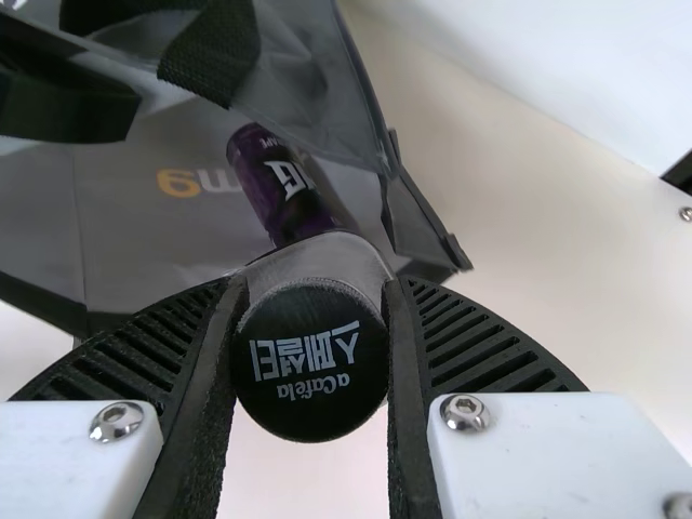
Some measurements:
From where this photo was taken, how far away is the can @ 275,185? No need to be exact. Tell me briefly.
340 millimeters, roughly.
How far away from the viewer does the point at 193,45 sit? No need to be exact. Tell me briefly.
Approximately 157 millimeters.
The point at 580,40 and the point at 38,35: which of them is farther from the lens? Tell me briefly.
the point at 580,40
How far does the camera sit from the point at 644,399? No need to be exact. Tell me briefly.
Looks like 332 millimeters.
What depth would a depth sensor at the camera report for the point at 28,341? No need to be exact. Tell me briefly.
Roughly 398 millimeters.
